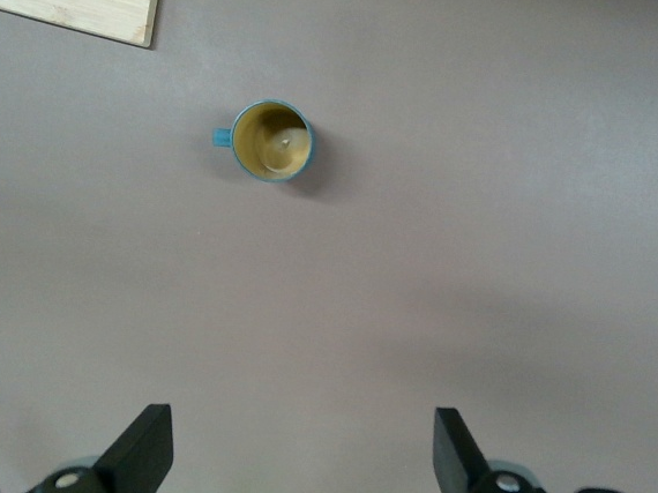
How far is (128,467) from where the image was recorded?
11.8 cm

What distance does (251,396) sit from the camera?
2.024 ft

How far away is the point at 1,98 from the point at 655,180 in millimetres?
806

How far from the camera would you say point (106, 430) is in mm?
641

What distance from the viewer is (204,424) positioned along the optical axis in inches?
24.80

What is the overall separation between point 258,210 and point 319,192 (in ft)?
0.265

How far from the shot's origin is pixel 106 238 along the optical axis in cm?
58.5

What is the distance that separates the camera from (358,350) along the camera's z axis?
59.4 cm

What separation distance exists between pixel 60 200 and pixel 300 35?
369 mm

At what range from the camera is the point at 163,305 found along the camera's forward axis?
0.598m

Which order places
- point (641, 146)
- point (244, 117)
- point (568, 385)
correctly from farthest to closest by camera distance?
point (568, 385), point (641, 146), point (244, 117)

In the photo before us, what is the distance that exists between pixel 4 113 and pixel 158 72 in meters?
0.206

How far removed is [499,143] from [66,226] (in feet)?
1.830

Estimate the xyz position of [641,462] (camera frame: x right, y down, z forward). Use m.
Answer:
(0.432, 0.298, 0.599)

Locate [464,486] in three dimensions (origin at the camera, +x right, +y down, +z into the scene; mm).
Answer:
(35, 62, 112)

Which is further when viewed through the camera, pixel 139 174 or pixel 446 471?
pixel 139 174

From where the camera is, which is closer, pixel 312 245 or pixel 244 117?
pixel 244 117

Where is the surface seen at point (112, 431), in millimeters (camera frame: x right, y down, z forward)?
(-313, 267, 641)

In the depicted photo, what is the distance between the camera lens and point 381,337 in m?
0.588

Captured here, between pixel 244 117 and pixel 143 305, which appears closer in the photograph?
pixel 244 117

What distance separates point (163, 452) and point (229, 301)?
45.4 cm

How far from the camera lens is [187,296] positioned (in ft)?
1.948

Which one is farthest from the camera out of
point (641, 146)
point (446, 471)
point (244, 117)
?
point (641, 146)
